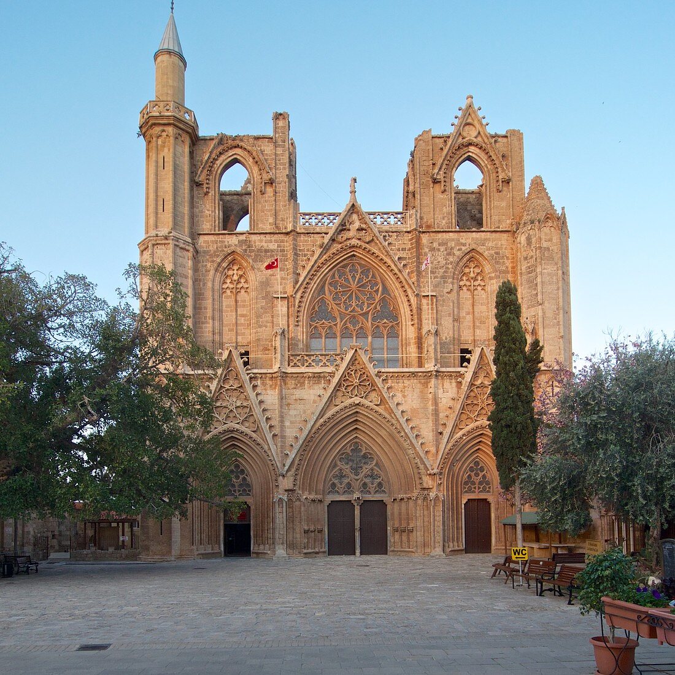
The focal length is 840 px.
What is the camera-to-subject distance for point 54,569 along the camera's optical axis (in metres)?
26.0

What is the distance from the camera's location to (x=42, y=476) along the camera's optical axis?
21891 millimetres

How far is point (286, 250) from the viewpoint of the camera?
33781 mm

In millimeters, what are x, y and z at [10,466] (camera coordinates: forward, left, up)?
(22516, 8713, -3444)

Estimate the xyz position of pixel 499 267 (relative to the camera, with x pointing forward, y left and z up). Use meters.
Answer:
(33.75, -6.49, 2.81)

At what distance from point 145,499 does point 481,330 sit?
16039 mm

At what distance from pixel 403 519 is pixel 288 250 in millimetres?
11428

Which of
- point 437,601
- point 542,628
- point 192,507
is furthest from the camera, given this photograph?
point 192,507

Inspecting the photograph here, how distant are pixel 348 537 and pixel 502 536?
18.1 feet

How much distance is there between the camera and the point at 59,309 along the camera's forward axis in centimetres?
2300

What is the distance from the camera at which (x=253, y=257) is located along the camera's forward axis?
3378 centimetres

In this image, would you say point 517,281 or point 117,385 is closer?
point 117,385

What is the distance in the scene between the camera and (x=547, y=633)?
12297 mm

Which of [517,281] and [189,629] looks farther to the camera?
[517,281]

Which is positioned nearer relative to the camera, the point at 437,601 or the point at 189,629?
the point at 189,629

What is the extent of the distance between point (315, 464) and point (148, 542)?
20.9 ft

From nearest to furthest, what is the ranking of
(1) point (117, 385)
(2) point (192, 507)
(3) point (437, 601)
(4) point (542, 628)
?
(4) point (542, 628) < (3) point (437, 601) < (1) point (117, 385) < (2) point (192, 507)

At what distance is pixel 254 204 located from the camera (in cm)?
3444

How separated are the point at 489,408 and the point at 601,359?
12.6m

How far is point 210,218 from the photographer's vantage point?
34219 millimetres

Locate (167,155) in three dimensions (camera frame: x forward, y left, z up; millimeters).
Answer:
(32781, 6611, 7063)

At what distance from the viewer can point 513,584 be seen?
61.3ft

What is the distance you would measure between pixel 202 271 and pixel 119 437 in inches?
507
